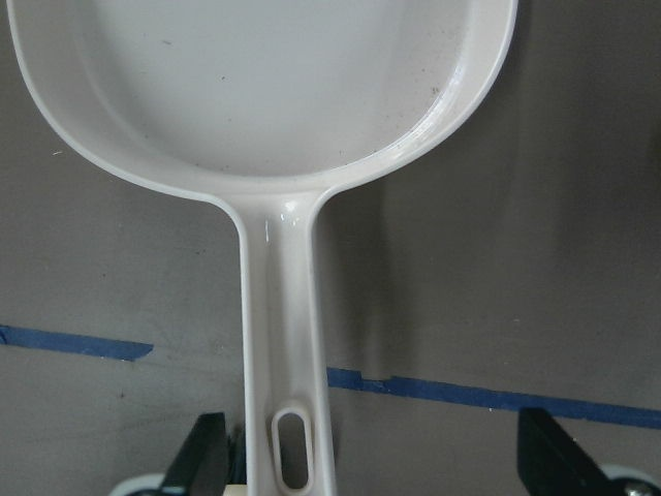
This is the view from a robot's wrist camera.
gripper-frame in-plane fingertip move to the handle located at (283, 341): 3 cm to the left, 2 cm up
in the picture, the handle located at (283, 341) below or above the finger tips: above
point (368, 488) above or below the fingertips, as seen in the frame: below
